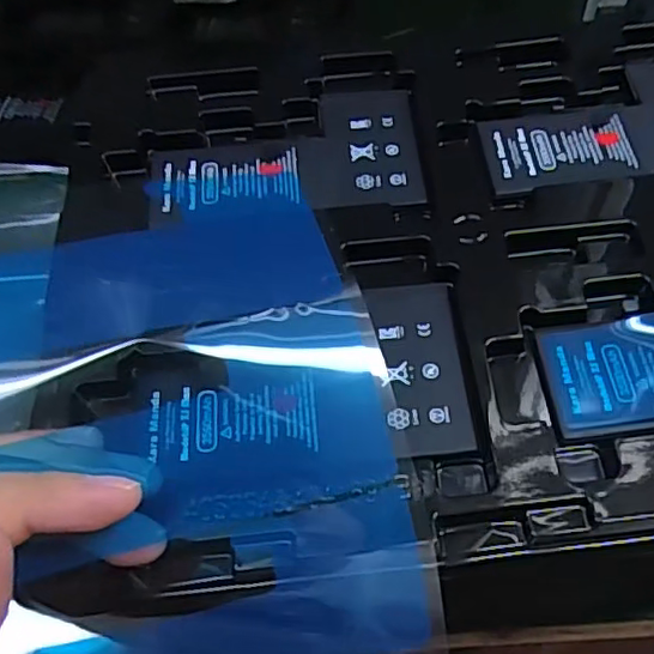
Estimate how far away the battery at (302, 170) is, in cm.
26.8
